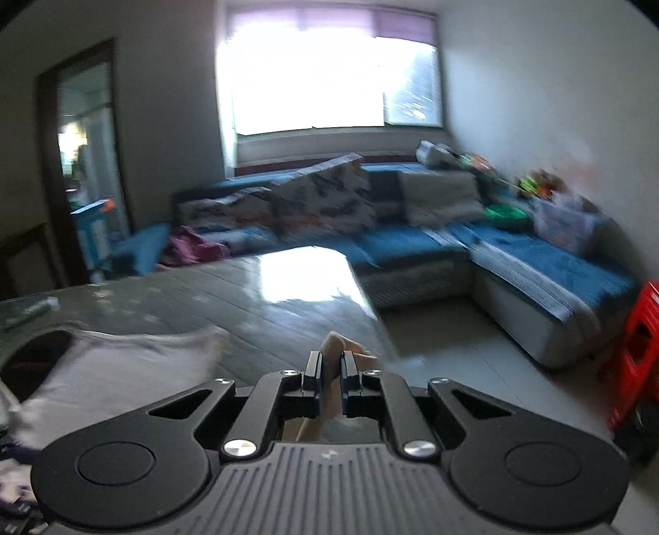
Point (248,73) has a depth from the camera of 2.24 meters.
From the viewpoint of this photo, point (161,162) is 1.81 meters away.
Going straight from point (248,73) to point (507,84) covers 2.21 meters.
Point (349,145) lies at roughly 2.58 meters from the camera.
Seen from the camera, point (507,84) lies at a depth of 1.70 meters.
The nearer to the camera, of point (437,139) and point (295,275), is point (295,275).
